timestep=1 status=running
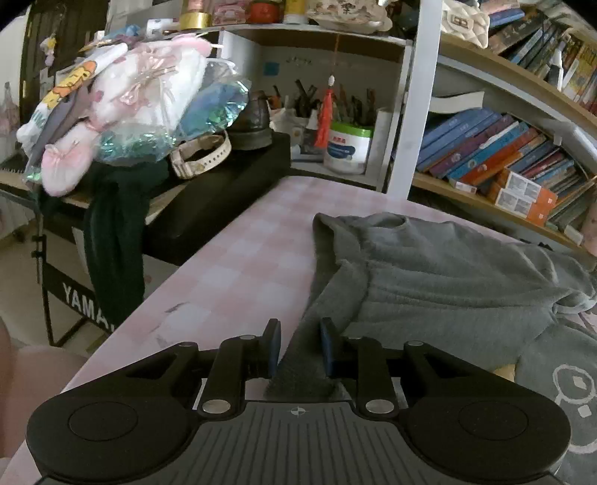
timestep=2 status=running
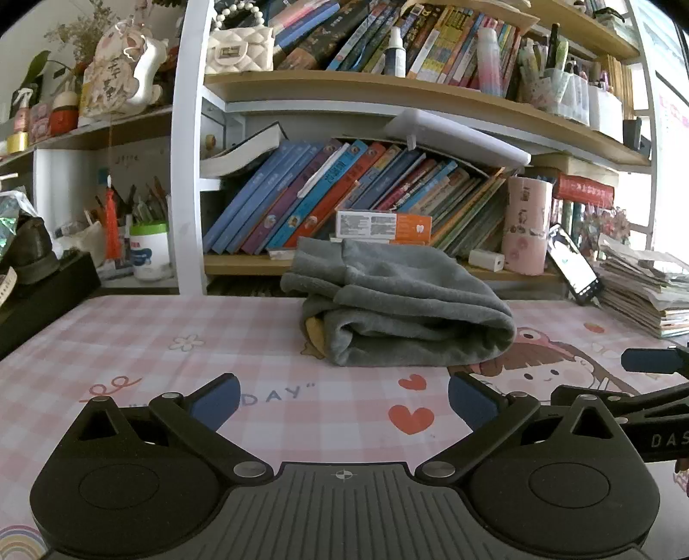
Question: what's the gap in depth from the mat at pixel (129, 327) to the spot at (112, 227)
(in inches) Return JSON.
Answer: {"estimate_in": 3.5}

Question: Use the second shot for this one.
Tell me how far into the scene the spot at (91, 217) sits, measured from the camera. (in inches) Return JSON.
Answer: {"estimate_in": 21.7}

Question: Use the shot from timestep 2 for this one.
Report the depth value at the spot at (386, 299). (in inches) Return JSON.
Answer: {"estimate_in": 10.7}

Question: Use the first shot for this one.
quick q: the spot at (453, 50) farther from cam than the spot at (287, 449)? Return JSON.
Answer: {"estimate": true}

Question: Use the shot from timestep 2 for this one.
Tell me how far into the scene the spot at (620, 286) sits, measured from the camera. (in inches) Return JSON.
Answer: {"estimate_in": 16.3}

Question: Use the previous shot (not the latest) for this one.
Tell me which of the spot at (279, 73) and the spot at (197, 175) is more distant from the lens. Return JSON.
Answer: {"estimate": "spot at (279, 73)"}

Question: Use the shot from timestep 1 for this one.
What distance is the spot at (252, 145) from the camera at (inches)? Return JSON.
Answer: {"estimate_in": 15.7}

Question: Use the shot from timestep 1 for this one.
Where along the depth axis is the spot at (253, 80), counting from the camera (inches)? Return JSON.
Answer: {"estimate_in": 25.6}

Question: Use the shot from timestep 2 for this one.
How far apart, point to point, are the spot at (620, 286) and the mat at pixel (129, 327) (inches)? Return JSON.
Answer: {"estimate_in": 29.9}

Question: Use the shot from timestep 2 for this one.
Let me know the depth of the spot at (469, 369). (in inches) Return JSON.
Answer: {"estimate_in": 11.2}

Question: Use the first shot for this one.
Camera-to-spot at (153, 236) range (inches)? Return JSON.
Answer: {"estimate_in": 10.5}

